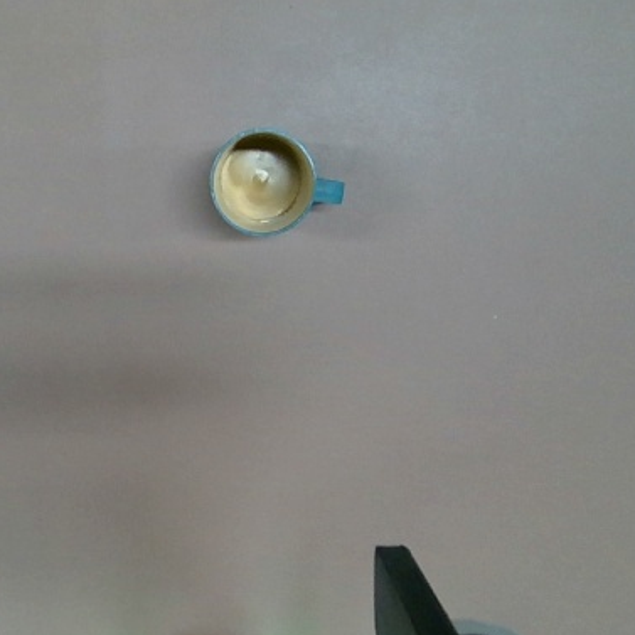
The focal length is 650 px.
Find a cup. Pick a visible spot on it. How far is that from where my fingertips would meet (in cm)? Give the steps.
Where the fingertips would meet: pixel (183, 560), depth ≈ 16.4 cm
Cup: pixel (265, 184), depth ≈ 58.4 cm
Ahead = object depth − fingertip depth = 58.4 − 16.4 = 42.0 cm
Right of the fingertips ≈ 4.5 cm
Down from the fingertips ≈ -18.3 cm
Distance = √(ahead² + right² + down²) = √(42.0² + 4.5² + (-18.3)²) = 46.0 cm
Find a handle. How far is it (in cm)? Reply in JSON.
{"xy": [329, 192], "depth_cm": 56.3}
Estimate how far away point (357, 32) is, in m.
0.558
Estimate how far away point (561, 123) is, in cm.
56.7
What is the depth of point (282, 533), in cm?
67.5
